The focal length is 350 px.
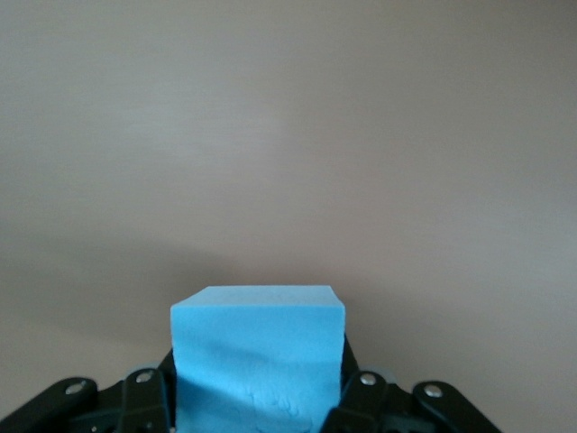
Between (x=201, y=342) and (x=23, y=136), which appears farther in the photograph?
(x=23, y=136)

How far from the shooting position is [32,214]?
0.227 metres

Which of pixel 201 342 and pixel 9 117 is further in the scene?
pixel 9 117

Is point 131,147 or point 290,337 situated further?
point 131,147

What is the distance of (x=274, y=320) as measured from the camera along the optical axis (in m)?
0.124

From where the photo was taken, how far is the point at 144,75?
0.230 metres

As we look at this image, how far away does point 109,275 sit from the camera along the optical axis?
231mm

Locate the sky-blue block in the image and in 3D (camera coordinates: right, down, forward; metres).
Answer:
(259, 353), at (-0.011, 0.048, 0.123)

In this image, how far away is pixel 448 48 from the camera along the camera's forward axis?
246 millimetres

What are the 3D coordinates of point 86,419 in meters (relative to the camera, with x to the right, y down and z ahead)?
(-0.060, 0.059, 0.101)

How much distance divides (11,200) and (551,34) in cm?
39.2

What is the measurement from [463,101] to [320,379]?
22.1cm

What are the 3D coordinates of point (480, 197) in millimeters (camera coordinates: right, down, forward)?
(138, -15, 252)

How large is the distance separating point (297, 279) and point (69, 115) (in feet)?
0.610

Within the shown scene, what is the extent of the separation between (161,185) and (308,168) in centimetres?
10.0

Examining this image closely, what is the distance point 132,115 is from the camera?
0.230 meters

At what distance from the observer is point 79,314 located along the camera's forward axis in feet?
0.756

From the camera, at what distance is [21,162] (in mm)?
225
